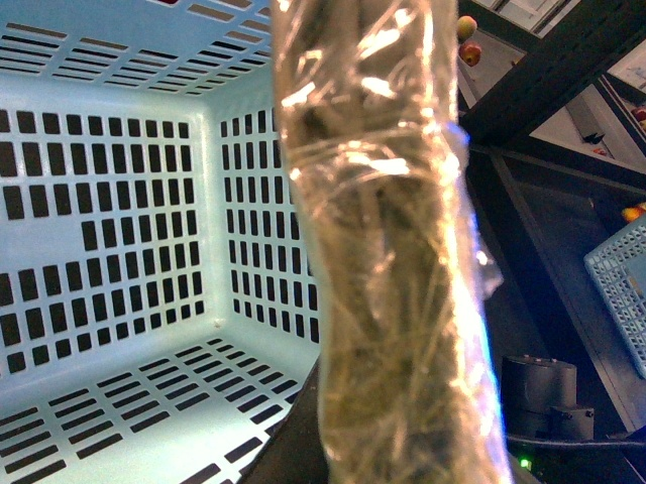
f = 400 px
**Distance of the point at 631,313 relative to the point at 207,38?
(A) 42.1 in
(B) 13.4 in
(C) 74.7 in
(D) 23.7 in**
(A) 42.1 in

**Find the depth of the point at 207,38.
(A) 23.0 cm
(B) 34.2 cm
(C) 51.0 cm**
(A) 23.0 cm

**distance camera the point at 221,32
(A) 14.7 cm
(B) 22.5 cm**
(B) 22.5 cm

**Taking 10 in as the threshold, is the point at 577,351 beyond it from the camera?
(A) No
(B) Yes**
(B) Yes

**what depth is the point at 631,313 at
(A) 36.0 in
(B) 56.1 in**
(A) 36.0 in

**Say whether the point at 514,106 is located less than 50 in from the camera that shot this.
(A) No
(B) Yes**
(B) Yes

